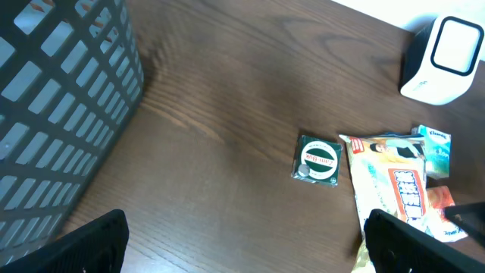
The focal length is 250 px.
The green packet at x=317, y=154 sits 0.284 m from the gripper's fingertips.
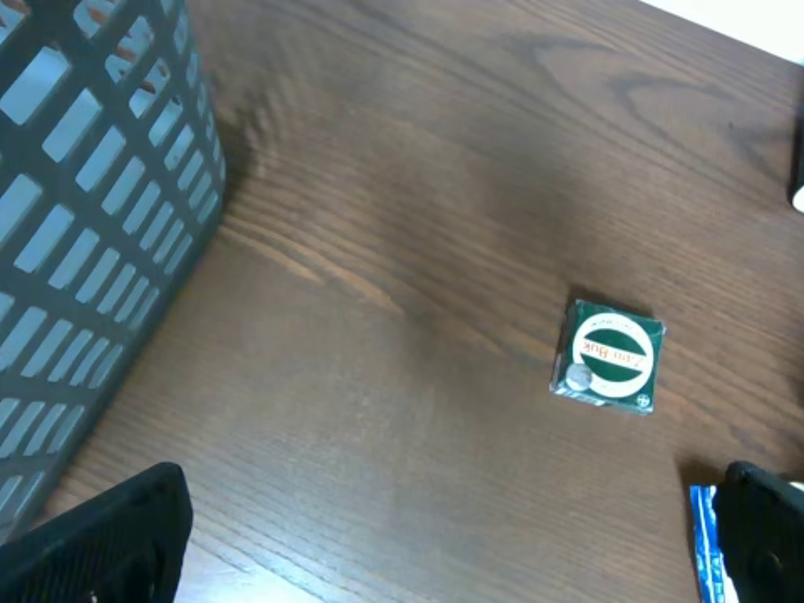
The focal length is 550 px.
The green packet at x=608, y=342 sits 0.284 m from the gripper's fingertips.
